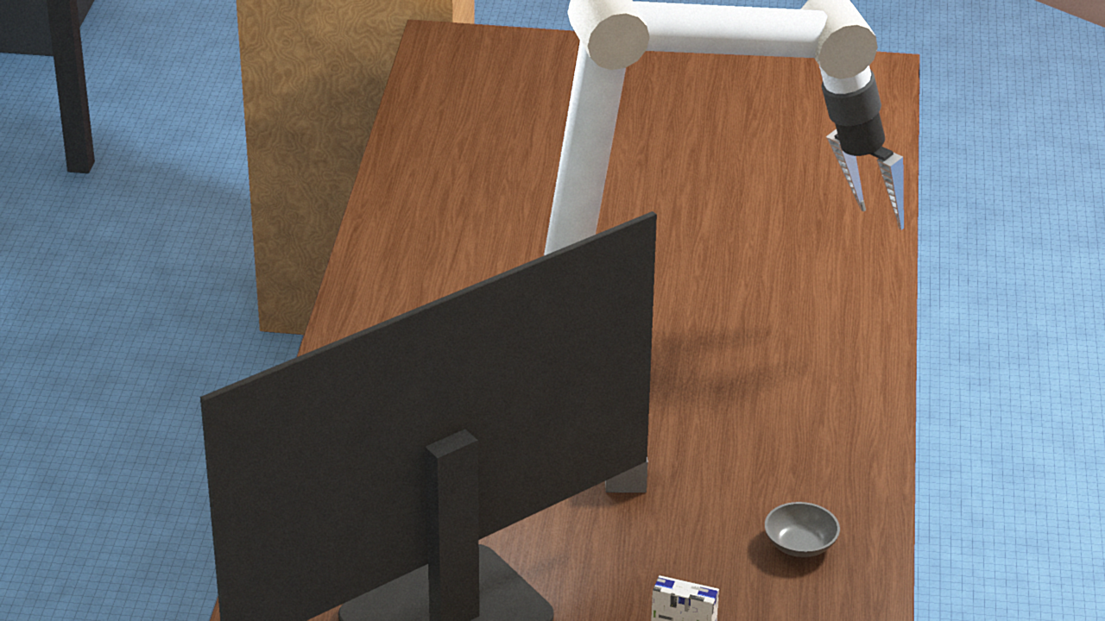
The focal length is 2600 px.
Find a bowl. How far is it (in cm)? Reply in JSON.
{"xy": [802, 529], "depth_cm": 323.5}
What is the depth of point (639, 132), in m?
3.983
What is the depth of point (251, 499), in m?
2.799
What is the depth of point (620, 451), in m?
3.144
